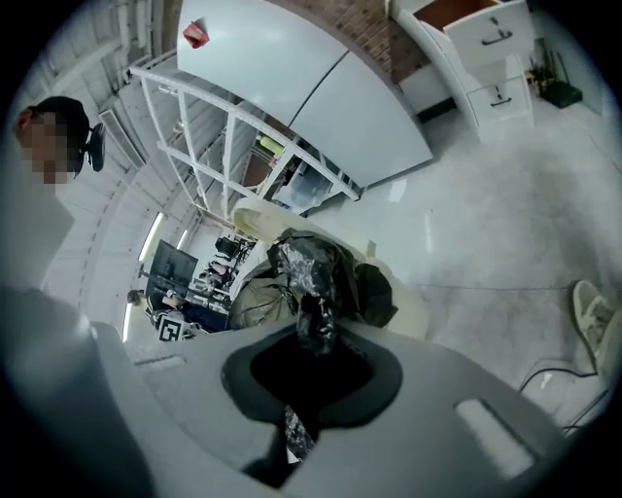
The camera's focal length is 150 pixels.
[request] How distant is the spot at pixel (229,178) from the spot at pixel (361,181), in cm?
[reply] 136 cm
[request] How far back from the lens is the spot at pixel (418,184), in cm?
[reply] 66 cm
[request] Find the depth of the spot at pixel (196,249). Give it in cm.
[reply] 465 cm
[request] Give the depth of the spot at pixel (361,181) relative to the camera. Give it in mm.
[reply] 928 mm
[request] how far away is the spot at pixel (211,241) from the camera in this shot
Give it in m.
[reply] 4.87 m
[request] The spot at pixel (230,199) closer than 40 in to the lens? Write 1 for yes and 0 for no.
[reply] 0
